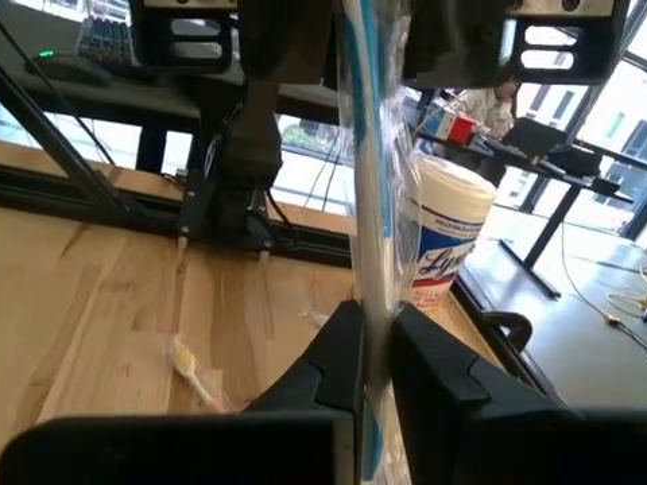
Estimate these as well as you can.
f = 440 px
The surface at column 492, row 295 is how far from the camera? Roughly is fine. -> Around 273 centimetres.
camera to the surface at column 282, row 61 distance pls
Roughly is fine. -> Around 14 centimetres.
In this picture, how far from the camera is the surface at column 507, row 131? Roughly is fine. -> Around 261 centimetres.
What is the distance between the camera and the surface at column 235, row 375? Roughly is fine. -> Around 41 centimetres.
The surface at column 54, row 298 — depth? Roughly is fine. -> Around 42 centimetres.
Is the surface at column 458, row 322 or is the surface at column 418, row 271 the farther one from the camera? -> The surface at column 458, row 322.
